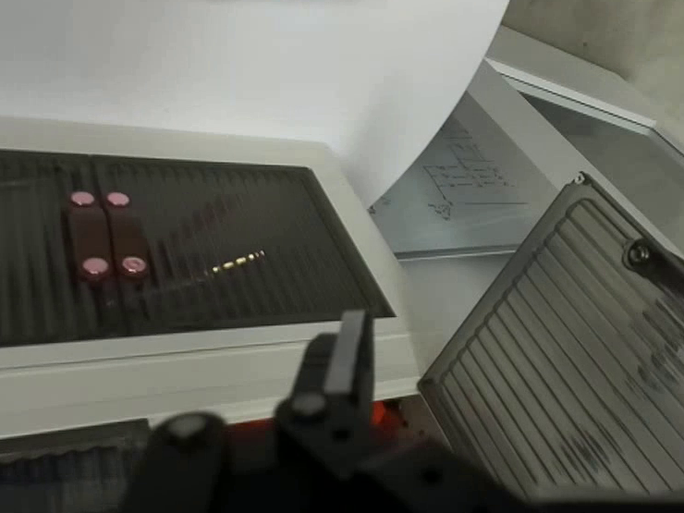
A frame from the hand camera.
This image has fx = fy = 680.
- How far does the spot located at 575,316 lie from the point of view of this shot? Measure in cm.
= 38.8
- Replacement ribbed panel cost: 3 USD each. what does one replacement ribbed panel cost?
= 3 USD
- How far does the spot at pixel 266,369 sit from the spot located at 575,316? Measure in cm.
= 20.1
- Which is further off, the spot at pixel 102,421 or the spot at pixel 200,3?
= spot at pixel 200,3
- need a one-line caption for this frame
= Wrist-camera view of dark ribbed translucent panels in a pale frame, with one panel tilted up on the right.
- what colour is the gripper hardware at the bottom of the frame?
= It's mostly black or dark grey.
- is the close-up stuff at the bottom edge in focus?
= No, it's blurry.
